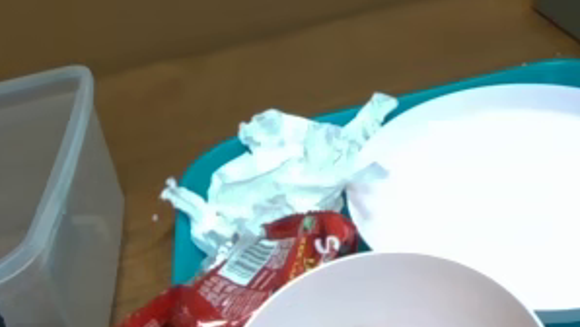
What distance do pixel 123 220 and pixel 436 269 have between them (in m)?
0.225

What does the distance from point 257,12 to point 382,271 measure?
0.380 meters

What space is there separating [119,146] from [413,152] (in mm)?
229

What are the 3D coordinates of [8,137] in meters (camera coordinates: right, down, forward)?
(-0.174, -0.017, 0.394)

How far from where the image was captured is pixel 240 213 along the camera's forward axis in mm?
354

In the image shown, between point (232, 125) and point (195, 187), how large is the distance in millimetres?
98

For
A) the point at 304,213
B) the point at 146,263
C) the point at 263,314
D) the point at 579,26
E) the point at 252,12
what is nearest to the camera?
the point at 263,314

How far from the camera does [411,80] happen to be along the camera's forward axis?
48.2 cm

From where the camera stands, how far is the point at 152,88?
560mm

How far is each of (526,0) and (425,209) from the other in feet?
0.986

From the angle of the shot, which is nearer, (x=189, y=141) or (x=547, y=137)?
(x=547, y=137)

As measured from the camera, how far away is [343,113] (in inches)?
16.99

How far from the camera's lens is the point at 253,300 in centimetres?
29.8

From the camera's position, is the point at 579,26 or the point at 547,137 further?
the point at 579,26

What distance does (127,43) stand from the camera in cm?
59.7

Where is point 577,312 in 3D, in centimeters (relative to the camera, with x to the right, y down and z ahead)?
(11.9, 6.1, 26.6)

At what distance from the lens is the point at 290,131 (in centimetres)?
39.7

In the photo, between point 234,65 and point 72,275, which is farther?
point 234,65

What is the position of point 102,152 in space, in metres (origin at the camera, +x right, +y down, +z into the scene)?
(-0.106, -0.007, 0.363)

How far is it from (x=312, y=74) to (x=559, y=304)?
29.2 centimetres

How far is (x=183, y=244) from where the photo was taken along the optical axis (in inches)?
14.23

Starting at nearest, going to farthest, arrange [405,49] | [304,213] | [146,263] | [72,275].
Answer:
[72,275] → [304,213] → [146,263] → [405,49]

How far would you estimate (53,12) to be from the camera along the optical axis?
22.54 inches
